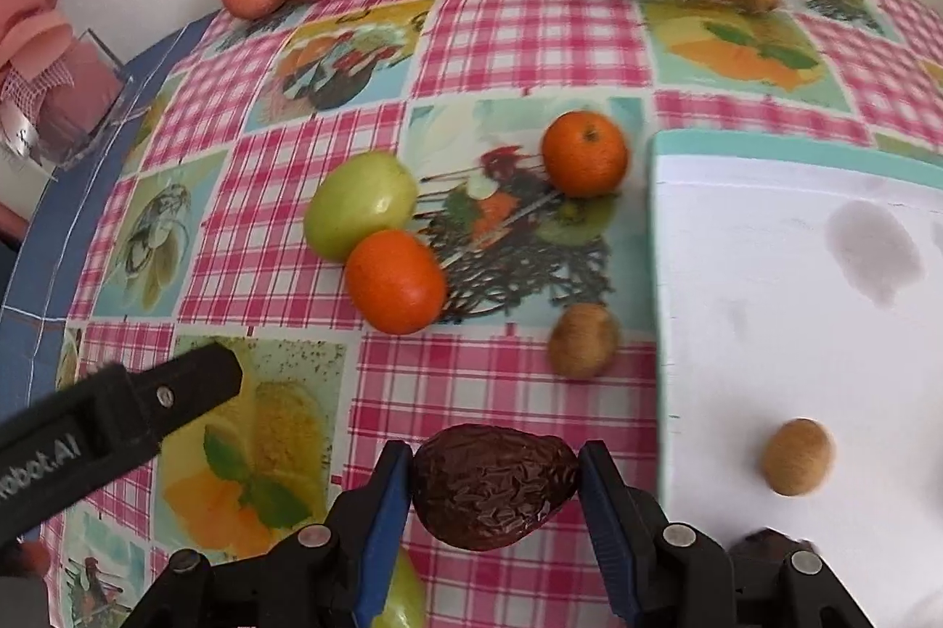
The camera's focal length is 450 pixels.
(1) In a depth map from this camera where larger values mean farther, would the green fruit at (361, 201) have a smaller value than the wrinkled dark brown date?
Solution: No
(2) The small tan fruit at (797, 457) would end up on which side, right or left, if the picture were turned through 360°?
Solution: Right
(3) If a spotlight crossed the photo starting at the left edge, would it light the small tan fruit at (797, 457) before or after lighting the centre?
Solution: After
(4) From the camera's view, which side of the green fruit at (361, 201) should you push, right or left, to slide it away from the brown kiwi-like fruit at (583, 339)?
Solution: Right
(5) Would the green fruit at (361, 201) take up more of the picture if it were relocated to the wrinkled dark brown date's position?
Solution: Yes
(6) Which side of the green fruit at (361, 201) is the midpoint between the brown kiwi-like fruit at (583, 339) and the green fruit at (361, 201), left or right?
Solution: Right
